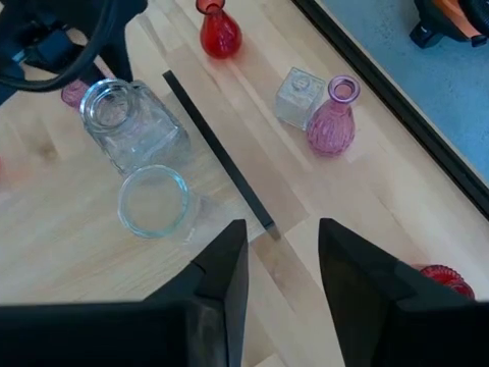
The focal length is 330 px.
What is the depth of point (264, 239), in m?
0.482
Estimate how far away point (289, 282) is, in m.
0.463
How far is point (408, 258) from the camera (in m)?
0.452
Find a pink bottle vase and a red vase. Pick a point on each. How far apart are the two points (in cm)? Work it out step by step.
Pink bottle vase: pixel (330, 130), depth ≈ 44.0 cm
Red vase: pixel (221, 37), depth ≈ 52.1 cm
Gap across the image ≈ 22.0 cm
Depth gap = 52.1 − 44.0 = 8.1 cm
Straight-line distance = √(gap across the image² + depth gap²) = √(22.0² + 8.1²) = 23.4 cm
